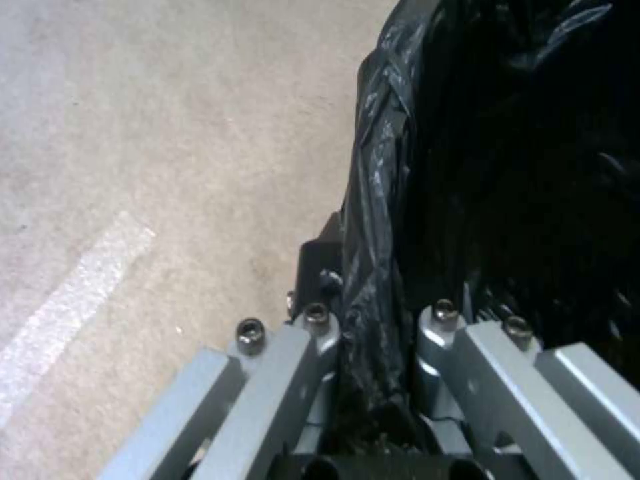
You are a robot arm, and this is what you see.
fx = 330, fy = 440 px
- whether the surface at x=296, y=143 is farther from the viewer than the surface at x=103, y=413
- yes
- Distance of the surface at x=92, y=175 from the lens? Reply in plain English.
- Estimated at 34.9 centimeters.
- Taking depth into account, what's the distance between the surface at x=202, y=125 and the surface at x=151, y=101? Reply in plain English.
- About 7.0 centimeters, straight-line.
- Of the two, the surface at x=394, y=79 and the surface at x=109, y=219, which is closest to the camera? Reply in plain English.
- The surface at x=394, y=79.
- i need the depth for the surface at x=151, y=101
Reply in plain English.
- Somewhere near 38.3 centimeters.
